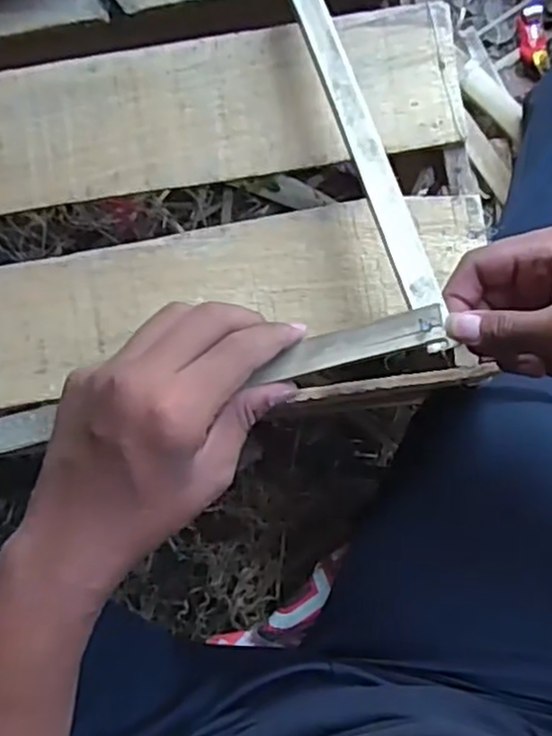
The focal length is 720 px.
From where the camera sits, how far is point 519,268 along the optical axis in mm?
363

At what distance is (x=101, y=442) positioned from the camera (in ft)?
1.06

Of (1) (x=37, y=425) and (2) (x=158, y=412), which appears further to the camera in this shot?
(1) (x=37, y=425)

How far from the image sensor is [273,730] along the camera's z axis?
380 millimetres

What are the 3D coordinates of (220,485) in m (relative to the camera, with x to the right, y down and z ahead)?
(-0.026, 0.058, 0.350)

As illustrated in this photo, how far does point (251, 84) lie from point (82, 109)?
10.9cm

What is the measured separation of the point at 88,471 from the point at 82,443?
0.54 inches

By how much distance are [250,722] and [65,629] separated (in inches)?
5.06

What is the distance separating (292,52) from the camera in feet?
1.51

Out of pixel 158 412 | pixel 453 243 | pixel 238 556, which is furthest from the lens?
pixel 238 556

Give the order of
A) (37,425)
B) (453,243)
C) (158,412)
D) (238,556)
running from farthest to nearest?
(238,556), (453,243), (37,425), (158,412)

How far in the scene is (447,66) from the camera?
0.45 meters

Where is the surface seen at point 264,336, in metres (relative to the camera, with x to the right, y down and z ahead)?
(-0.005, -0.015, 0.346)

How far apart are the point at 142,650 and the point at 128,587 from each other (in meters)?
0.29

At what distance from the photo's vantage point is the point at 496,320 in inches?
13.98

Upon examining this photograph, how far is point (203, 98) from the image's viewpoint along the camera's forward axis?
0.47 meters

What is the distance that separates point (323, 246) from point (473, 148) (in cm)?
41.5

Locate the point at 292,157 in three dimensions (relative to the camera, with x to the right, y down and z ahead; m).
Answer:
(0.012, -0.133, 0.462)

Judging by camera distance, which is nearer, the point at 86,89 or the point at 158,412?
the point at 158,412

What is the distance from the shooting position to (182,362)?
328 millimetres

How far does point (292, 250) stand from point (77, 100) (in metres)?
0.17

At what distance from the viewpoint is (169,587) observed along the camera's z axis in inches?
30.87

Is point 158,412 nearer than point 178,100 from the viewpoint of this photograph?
Yes
